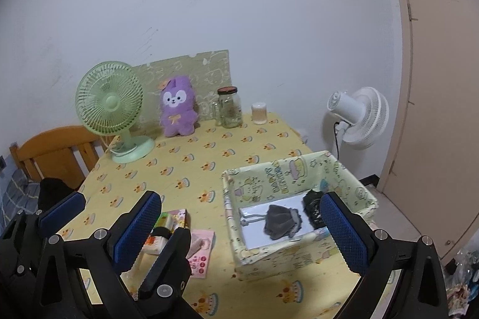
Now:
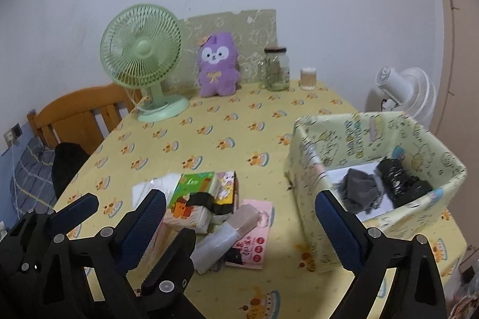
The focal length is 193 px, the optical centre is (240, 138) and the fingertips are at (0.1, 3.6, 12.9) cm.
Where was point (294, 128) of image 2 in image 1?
[221, 179]
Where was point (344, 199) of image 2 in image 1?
[264, 229]
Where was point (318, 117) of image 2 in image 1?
[240, 169]
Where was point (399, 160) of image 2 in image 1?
[323, 192]
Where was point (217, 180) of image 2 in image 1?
[170, 217]
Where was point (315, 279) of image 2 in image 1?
[243, 286]
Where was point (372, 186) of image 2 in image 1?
[288, 217]
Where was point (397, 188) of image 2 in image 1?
[317, 216]
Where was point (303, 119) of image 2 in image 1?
[228, 171]
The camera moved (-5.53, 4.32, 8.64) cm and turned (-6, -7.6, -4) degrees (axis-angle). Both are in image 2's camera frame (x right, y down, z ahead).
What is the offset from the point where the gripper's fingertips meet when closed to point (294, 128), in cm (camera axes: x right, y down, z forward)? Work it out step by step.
Same point in image 1: (221, 179)
Lens distortion: small
With the camera's turn undone = (221, 179) rotated by (6, 7.6, 4) degrees = (245, 158)
Disparity in x = 245 - 294 = -49 px
Pixels from centre = 245 - 240 = 5 px
Depth = (focal length · move right - pixels from centre · move ahead) / disparity = (193 · (-5.53) - 5 · 8.64) / (-49) = (-1067.29 - 43.2) / (-49) = -1110.49 / (-49) = 22.7 cm
Right of the camera ≈ 6.6 cm
Down from the camera ≈ -1.2 cm
From the fingertips = (right, down, depth) - fingertips = (6.6, -1.2, 22.7) - (0.1, 3.6, 12.9) = (6.5, -4.8, 9.8) cm
Between the fingers? no
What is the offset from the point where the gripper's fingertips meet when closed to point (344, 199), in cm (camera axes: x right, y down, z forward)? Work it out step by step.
Same point in image 1: (264, 229)
Lens distortion: too large to triangulate
Depth by eye ≈ 19.8 cm
Right of the camera ≈ 12.5 cm
Down from the camera ≈ 7.3 cm
From the fingertips = (right, down, depth) - fingertips = (12.5, 7.3, 19.8) - (0.1, 3.6, 12.9) = (12.4, 3.7, 6.9) cm
Between the fingers? no
